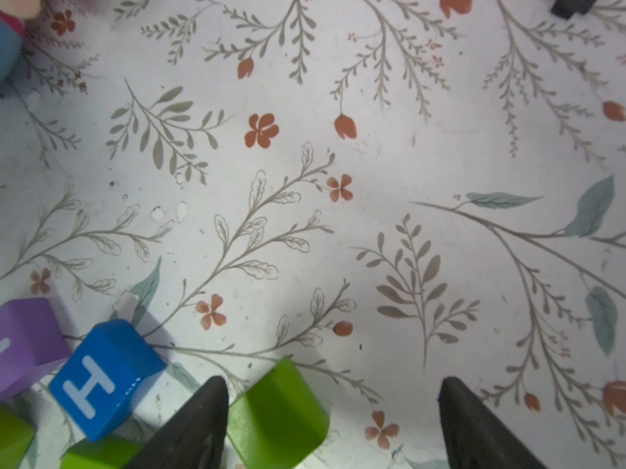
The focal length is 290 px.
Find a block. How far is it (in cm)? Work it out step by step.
Location: (101, 382)
Endpoints: (73, 352), (135, 402)
Size in the image = √((135 − 73)² + (402 − 352)²) = 80 px
Actual size ≈ 3.1 cm
Depth = focal length × actual size / size in the image = 290 × 3.1 / 80 = 11.2 cm
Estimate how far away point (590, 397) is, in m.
0.108
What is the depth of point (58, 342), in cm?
13.0
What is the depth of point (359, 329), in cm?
12.0
